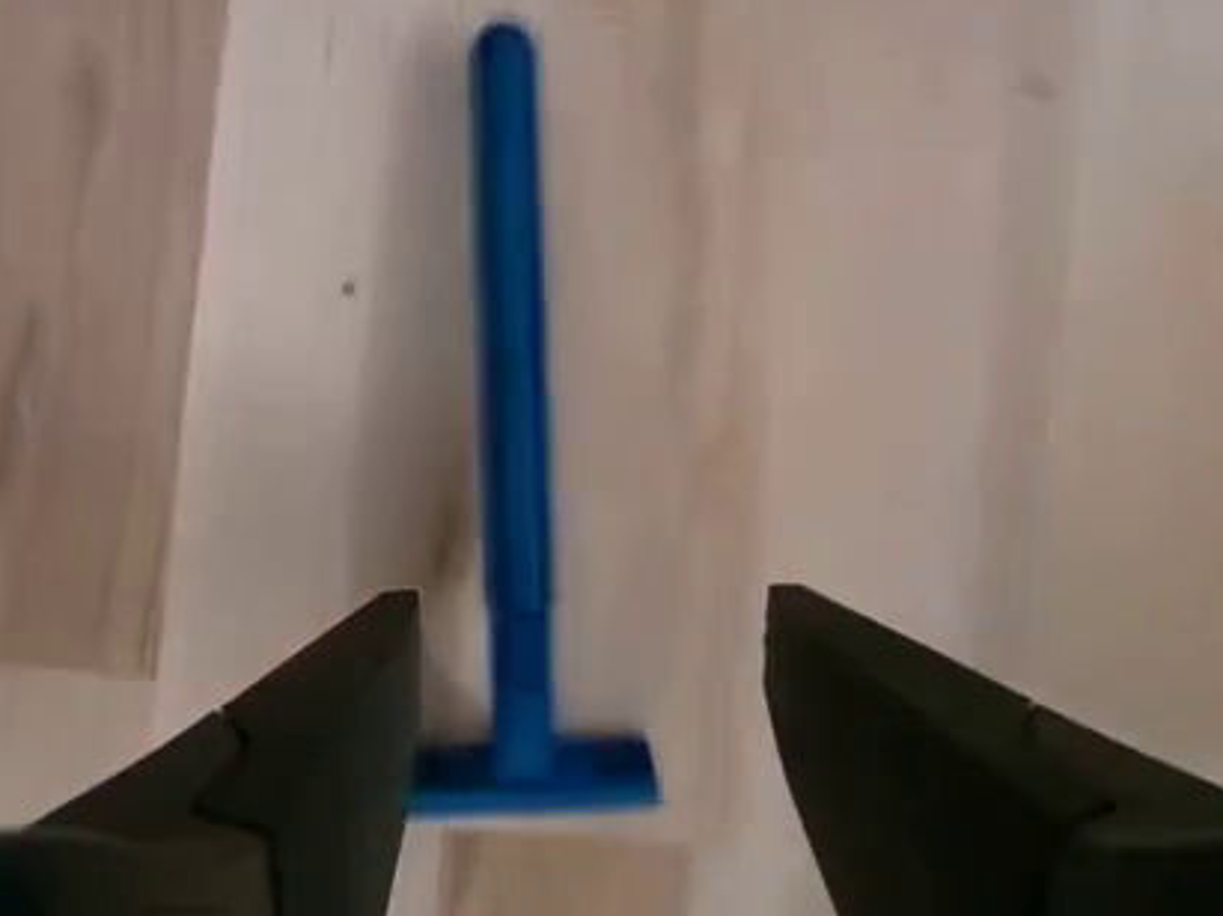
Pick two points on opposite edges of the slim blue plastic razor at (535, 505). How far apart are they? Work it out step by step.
Actual span: about 11.0 cm
Opposite edges: (535, 43), (535, 813)
Apparent span = 813 - 43 = 770 px
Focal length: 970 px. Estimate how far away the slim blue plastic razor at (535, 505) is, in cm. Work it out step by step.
Distance from the camera = focal length * actual span / apparent span = 970 * 11.0 / 770 = 13.9 cm
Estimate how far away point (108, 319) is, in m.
0.138
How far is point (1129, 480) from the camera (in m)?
0.151
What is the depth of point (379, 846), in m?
0.084
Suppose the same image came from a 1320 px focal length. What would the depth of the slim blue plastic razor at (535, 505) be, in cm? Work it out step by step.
Distance from the camera = focal length * actual span / apparent span = 1320 * 11.0 / 770 = 18.9 cm
